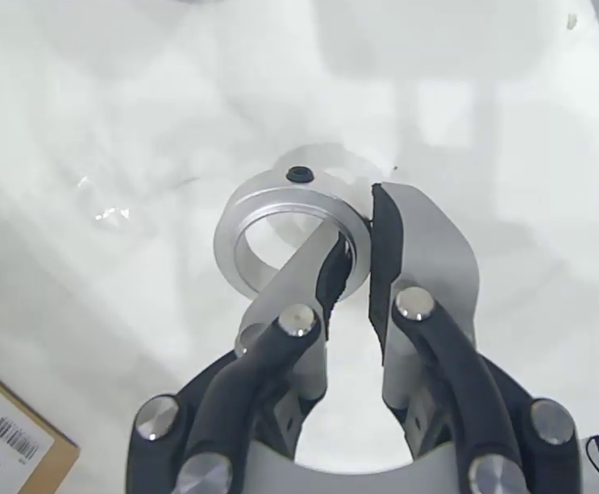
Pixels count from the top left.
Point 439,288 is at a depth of 3.5 inches.
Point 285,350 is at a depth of 3.3 inches.
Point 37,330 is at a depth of 9.2 inches.
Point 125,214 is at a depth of 6.8 inches.
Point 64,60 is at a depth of 5.5 inches.
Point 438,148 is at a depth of 4.9 inches.
